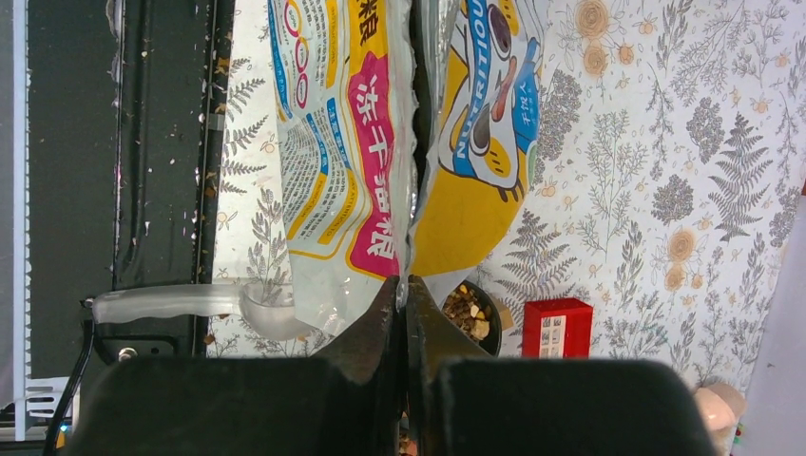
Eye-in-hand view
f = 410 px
The side of the gripper that the red box at (558, 318) is on is the right.
